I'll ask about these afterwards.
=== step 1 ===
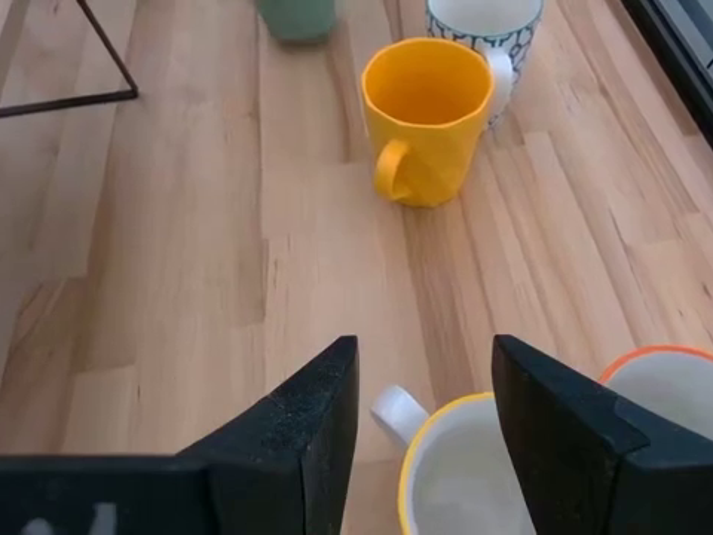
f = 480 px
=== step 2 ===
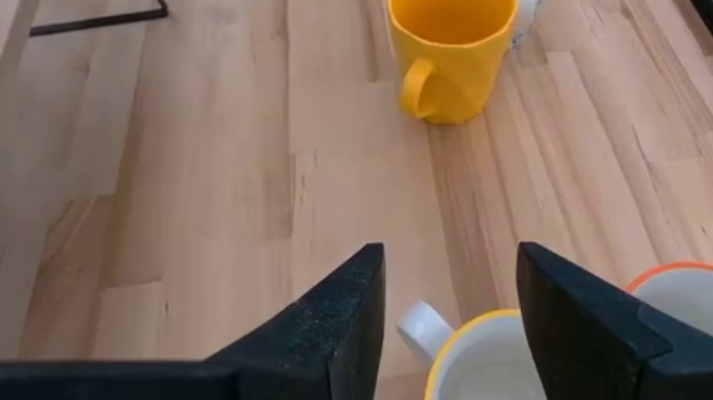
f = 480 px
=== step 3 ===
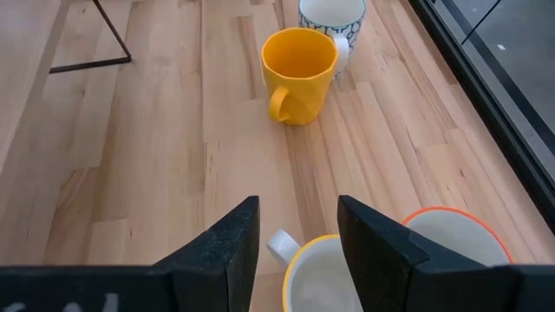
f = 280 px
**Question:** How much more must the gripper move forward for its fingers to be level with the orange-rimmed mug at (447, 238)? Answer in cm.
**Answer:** 9.7 cm

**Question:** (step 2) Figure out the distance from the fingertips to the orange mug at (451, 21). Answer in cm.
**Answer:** 30.3 cm

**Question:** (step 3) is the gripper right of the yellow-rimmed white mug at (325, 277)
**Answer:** no

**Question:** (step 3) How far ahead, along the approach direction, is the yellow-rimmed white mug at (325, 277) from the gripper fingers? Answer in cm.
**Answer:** 9.5 cm

